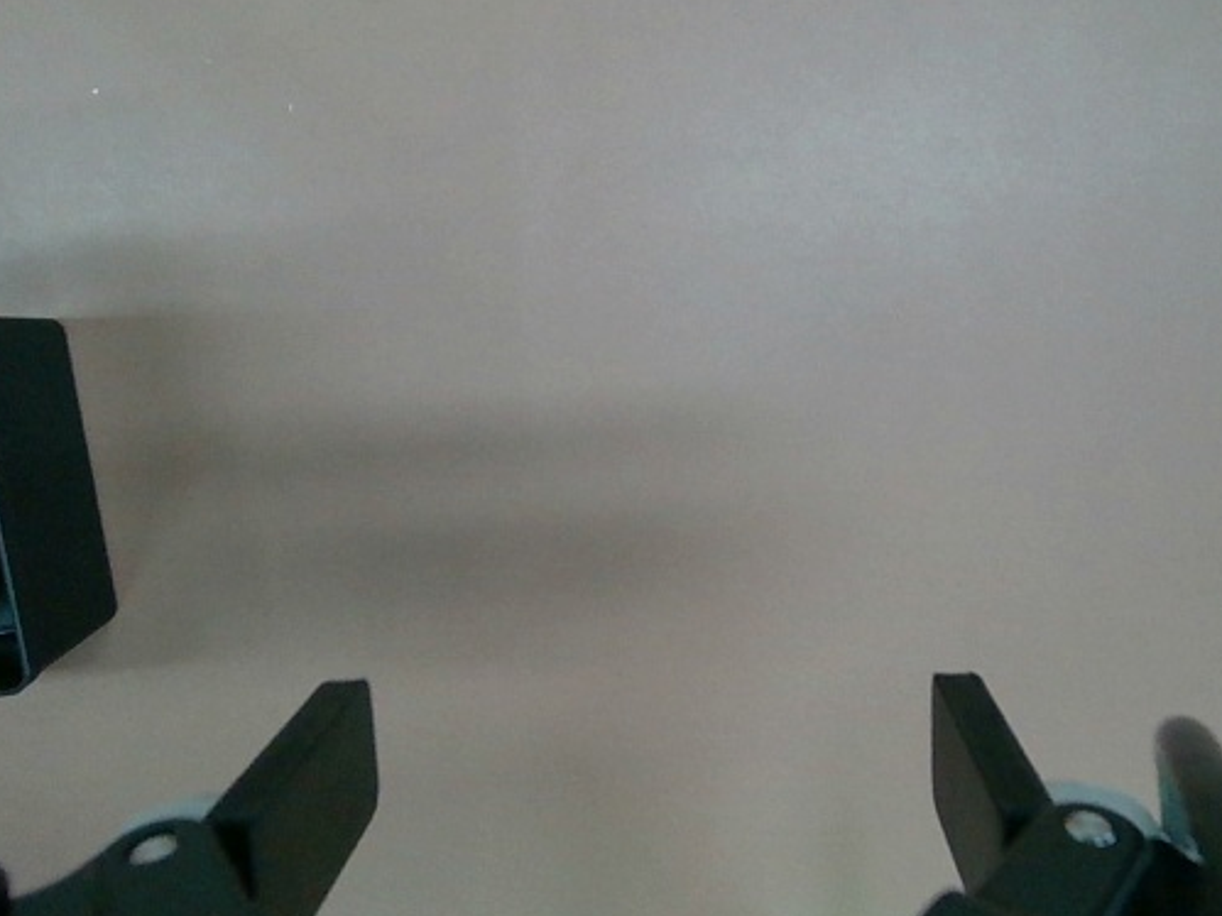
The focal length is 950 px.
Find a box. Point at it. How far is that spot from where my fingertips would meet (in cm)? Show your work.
Where the fingertips would meet: at (654, 691), depth ≈ 16.4 cm
Box: at (62, 466), depth ≈ 64.7 cm
Ahead = object depth - fingertip depth = 64.7 - 16.4 = 48.3 cm
Right of the fingertips ≈ -44.0 cm
Down from the fingertips ≈ 2.3 cm
Total distance = sqrt(ahead^2 + right^2 + down^2) = sqrt(48.3^2 + (-44.0)^2 + 2.3^2) = 65.4 cm
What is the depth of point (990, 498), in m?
0.666
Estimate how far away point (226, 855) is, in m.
0.109
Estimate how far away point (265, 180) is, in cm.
66.1
